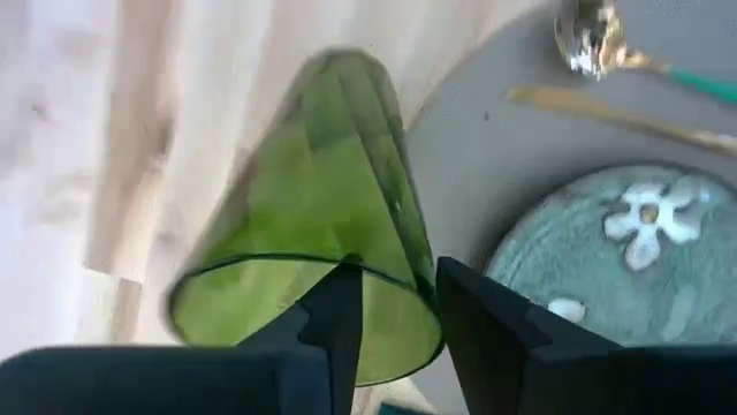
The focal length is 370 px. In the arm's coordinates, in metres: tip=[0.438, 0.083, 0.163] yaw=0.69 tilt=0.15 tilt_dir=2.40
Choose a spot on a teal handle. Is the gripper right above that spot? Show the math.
Teal handle: pixel (699, 81)
Where the gripper would land: (391, 195)
Offset right in the image ≈ 0.206 m
Offset up in the image ≈ 0.077 m
Image right, in the arm's axes = (cos(yaw), sin(yaw)) = (cos(0.69), sin(0.69)) = (0.771, 0.637)
Image up, in the arm's axes = (-sin(yaw), cos(yaw)) = (-0.637, 0.771)
Move = offset right × image right + offset up × image up = 0.206 × (0.771, 0.637) + 0.077 × (-0.637, 0.771) = (0.110, 0.191) m
New position = tip + move = (0.438, 0.083) + (0.110, 0.191) = (0.548, 0.274) m
Length of the move = √(0.110² + 0.191²) = 0.220 m
Lined up (within 0.02 m)? 0.220 ≥ 0.02, so no
